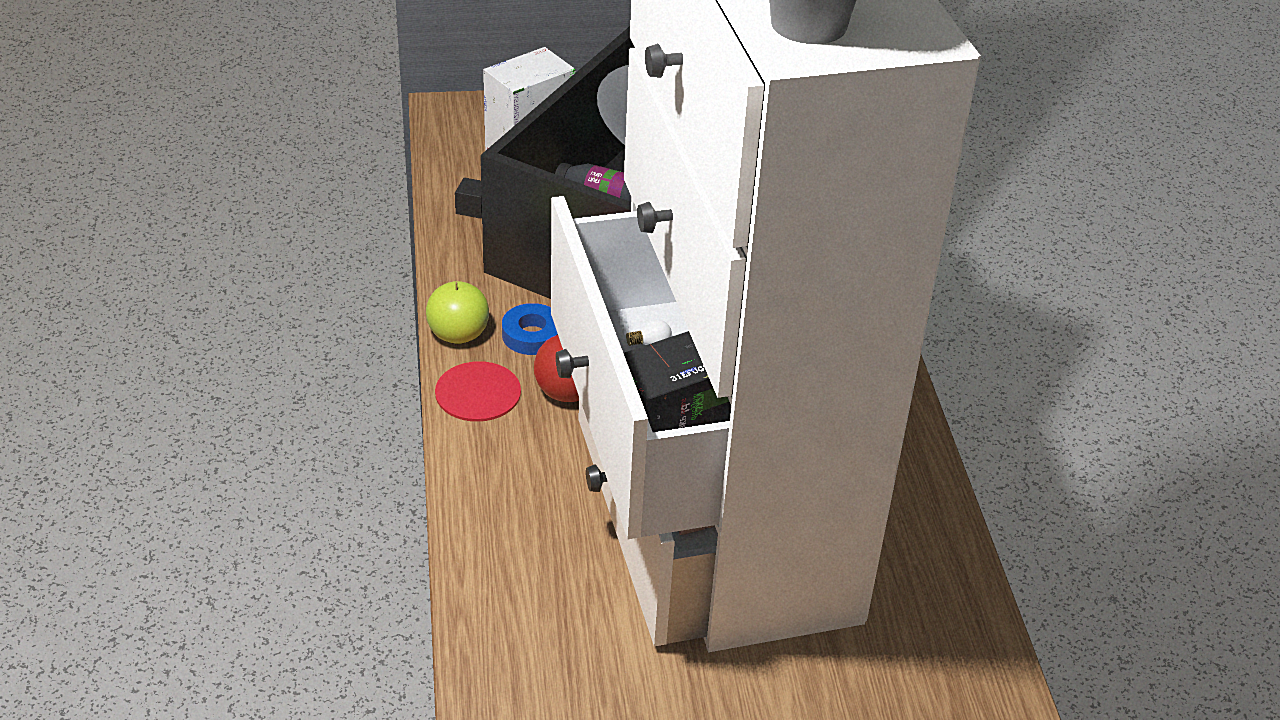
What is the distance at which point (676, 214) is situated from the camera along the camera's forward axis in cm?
143.6

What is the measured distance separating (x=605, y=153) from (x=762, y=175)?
0.961 metres

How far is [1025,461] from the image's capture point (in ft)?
10.239

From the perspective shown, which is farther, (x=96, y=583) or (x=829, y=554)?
(x=96, y=583)

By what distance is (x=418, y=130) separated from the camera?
7.335 feet

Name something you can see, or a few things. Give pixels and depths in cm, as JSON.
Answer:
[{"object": "coaster", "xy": [478, 391], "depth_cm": 184.8}]

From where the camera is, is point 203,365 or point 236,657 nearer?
point 236,657

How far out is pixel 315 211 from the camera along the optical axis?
3612 millimetres

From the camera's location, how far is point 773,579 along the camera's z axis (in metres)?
1.545

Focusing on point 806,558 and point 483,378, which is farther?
point 483,378

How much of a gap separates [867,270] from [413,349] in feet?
6.774

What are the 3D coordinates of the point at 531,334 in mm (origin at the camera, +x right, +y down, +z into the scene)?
(-123, -29, 1902)

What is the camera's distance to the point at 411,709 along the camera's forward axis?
2.641 metres

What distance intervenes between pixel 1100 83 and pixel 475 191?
8.228 feet

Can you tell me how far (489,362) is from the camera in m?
1.885

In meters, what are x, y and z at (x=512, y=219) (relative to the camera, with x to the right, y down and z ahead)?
(-0.147, -0.162, 1.935)

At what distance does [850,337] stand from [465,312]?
2.056 ft

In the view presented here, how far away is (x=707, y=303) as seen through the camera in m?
1.377
